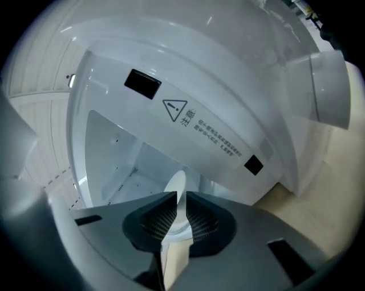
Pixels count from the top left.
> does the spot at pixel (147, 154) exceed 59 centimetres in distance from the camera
no
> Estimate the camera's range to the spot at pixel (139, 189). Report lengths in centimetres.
around 34 centimetres
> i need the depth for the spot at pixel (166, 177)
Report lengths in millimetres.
around 404 millimetres
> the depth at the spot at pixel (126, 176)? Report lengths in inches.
around 13 inches
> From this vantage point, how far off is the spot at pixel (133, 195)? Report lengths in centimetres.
around 30 centimetres
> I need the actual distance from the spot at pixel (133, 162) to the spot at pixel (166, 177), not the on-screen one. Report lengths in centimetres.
around 18 centimetres
